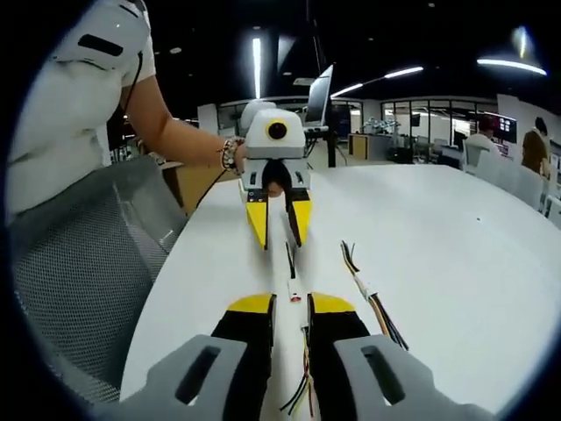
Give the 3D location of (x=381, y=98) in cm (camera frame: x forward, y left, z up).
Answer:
(517.4, -344.2, 422.3)

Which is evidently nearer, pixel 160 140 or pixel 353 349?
pixel 353 349

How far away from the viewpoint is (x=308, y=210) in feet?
0.62

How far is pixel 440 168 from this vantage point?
26.35 inches

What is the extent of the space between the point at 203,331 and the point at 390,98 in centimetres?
745.9

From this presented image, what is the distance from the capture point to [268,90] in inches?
203.88

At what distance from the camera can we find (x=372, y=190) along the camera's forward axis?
42.2cm

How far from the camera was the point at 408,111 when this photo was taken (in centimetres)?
456.9

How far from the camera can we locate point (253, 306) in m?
0.09

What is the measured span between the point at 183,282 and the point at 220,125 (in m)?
6.54

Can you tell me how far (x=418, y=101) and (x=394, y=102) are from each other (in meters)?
1.10

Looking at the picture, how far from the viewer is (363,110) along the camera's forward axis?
5.45 m

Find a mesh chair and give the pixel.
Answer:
(79, 272)

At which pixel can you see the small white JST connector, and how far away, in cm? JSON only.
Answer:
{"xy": [294, 290], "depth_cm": 17.5}

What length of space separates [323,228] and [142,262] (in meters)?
0.28

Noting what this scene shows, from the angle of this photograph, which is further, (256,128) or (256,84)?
(256,84)

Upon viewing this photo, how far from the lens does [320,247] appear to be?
9.41 inches

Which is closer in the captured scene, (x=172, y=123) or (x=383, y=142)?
(x=172, y=123)

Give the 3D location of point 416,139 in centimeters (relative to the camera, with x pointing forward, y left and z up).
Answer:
(428.9, -392.0, 228.4)

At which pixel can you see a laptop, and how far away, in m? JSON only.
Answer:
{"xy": [319, 103], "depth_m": 0.625}
